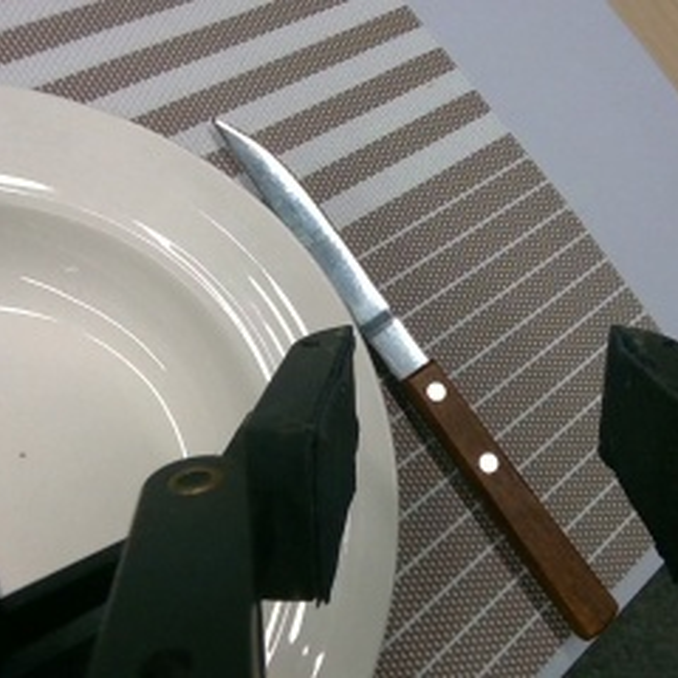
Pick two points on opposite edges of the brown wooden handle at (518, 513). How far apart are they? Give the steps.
Physical span ~ 9.6 cm
Edge pixels: (414, 373), (602, 627)
Apparent span = sqrt((602 - 414)**2 + (627 - 373)**2) = 316 px
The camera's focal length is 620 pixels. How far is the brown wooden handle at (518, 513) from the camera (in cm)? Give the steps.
Depth = focal length * physical span / apparent span = 620 * 9.6 / 316 = 18.8 cm
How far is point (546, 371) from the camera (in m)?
0.218
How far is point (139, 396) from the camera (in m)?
0.167
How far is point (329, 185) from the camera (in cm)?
21.4
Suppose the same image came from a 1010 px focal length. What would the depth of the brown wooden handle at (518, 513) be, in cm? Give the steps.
Depth = focal length * physical span / apparent span = 1010 * 9.6 / 316 = 30.7 cm
